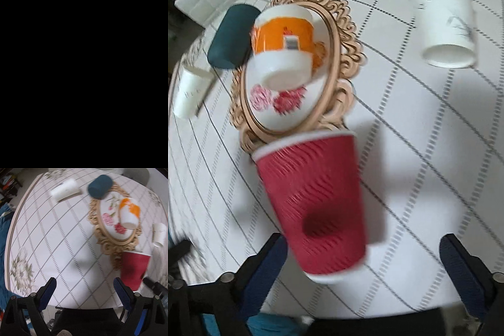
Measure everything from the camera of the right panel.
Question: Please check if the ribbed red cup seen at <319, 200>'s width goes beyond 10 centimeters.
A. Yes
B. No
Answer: B

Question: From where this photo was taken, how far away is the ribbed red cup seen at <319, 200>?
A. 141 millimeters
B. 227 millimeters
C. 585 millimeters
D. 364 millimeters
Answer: A

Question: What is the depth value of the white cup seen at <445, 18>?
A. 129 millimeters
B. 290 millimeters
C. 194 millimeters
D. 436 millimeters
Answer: A

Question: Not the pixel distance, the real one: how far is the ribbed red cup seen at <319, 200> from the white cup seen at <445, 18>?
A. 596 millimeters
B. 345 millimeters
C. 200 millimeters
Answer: C

